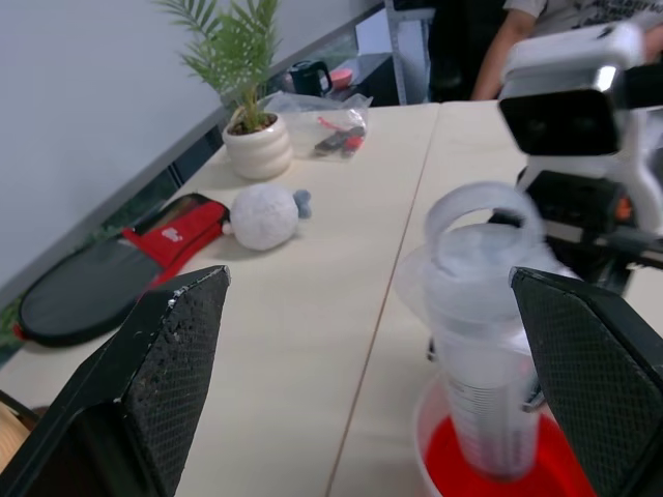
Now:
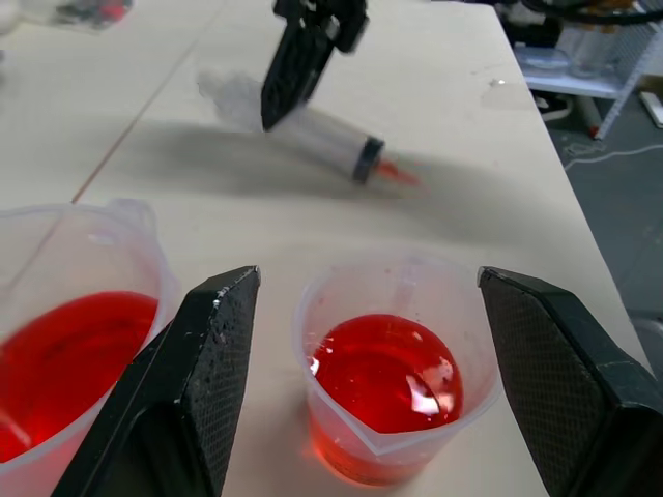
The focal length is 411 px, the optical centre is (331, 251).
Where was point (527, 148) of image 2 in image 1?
out of view
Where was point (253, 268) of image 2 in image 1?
on the gripper
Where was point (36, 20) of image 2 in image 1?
[301, 156]
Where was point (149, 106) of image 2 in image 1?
[408, 224]
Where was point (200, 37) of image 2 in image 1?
[426, 156]
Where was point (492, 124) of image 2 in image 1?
out of view
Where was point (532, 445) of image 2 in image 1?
on the gripper
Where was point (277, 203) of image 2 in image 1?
hidden
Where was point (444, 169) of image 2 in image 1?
out of view
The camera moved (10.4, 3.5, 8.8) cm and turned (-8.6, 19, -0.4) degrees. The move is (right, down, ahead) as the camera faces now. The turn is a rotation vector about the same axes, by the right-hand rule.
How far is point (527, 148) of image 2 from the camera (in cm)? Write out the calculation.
Same point in image 1: out of view, so can't triangulate
Depth by eye ≈ 37.9 cm
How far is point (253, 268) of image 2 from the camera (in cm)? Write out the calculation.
Same point in image 1: it moves with the camera, so can't triangulate
Depth by eye ≈ 9.6 cm
